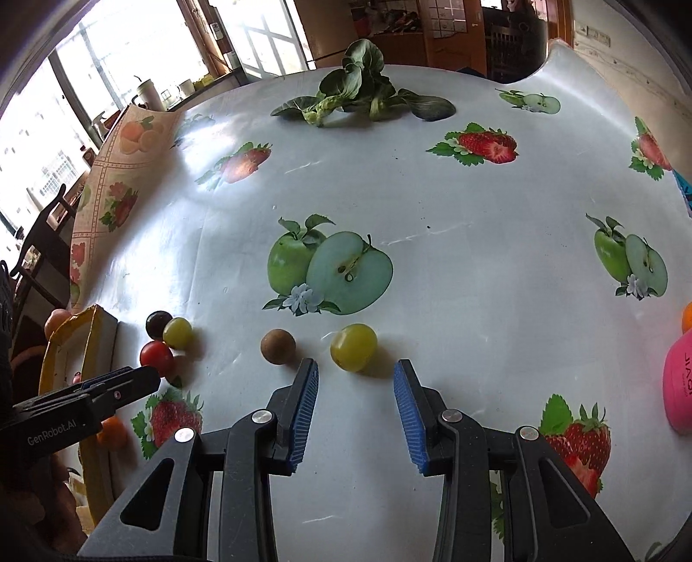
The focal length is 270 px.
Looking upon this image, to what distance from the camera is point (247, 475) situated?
0.170 ft

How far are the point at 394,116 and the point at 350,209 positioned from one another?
14.9 cm

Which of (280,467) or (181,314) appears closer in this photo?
(280,467)

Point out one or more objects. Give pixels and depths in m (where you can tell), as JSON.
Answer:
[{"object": "pink container", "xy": [679, 385]}, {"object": "green grape", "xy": [354, 347], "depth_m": 0.136}, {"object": "brown round fruit", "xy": [278, 346], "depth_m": 0.147}]

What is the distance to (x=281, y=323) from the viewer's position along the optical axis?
6.79 inches

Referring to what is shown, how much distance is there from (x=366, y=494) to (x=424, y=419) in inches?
2.83

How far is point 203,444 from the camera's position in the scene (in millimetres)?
64

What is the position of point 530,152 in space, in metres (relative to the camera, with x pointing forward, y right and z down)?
(0.189, 0.173, -0.142)

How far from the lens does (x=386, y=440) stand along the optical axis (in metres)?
0.122

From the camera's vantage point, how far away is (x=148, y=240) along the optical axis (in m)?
0.250

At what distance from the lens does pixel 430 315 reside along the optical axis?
0.151m

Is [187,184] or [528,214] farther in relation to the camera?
[187,184]

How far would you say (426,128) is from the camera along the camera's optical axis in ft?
0.743

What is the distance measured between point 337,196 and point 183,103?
1496 millimetres

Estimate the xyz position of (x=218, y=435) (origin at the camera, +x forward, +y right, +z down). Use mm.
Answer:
(68, -43, 44)

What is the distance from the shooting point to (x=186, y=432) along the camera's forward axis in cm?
6.3

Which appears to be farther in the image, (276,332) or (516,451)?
(276,332)

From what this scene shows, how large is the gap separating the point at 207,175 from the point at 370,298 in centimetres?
24.7
